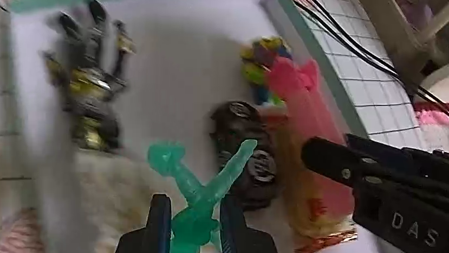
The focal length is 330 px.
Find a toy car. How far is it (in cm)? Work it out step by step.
Position in the image: (236, 120)
Edges: (231, 101), (260, 208)
Apparent size = √((260 - 231)² + (208 - 101)²) = 111 px
Physical size ≈ 7.2 cm
Depth = focal length × physical size / apparent size = 330 × 7.2 / 111 = 21.4 cm
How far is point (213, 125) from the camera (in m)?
0.218
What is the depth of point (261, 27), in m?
0.288
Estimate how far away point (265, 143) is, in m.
0.200
